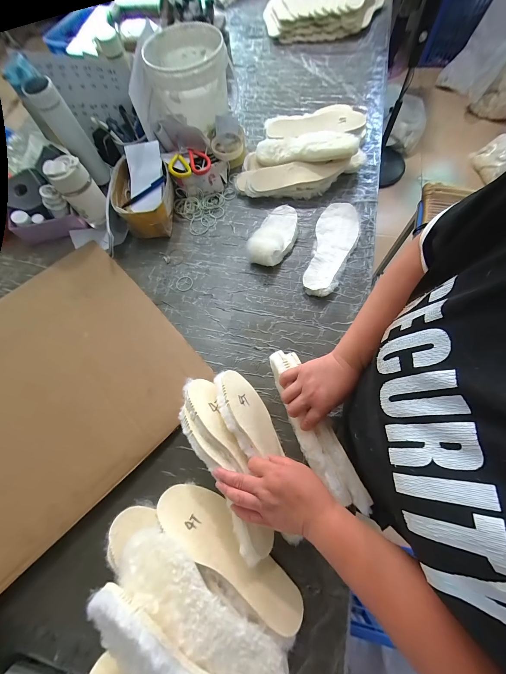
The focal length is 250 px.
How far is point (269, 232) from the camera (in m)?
0.580
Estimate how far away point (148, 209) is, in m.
0.585
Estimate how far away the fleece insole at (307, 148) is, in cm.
64.1
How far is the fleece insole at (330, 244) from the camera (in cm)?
59.2
